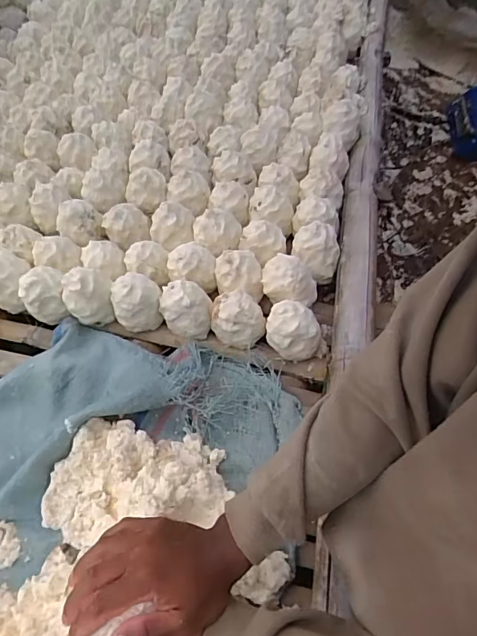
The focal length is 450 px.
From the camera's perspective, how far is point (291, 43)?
1188 mm

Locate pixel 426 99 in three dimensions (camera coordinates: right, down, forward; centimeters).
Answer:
(89.4, -103.9, 214.0)

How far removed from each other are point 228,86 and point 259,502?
1.023 meters

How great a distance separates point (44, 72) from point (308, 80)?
64.8 cm

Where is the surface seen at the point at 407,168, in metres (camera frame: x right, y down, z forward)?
(0.729, -0.646, 1.945)

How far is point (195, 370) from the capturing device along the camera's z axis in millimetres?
726

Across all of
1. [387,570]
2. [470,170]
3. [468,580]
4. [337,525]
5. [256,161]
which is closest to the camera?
[468,580]

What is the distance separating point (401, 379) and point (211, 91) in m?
0.916

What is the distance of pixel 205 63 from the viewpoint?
110.5 cm

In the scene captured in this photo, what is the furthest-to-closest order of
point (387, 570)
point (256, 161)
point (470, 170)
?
1. point (470, 170)
2. point (256, 161)
3. point (387, 570)

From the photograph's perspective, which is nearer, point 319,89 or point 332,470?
point 332,470

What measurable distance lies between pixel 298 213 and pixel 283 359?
0.950 ft

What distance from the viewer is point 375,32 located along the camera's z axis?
1.226 m

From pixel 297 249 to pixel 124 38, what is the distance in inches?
33.84

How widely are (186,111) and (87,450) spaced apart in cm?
74.7

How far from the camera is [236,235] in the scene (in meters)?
0.834

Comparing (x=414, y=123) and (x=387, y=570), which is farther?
(x=414, y=123)

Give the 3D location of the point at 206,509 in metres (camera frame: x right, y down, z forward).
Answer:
(-0.043, 0.261, 0.614)

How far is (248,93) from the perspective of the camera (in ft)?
3.437

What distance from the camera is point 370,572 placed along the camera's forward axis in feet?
1.323

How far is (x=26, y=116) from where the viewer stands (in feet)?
3.406

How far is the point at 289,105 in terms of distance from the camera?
1084 millimetres

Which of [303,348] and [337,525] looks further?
[303,348]
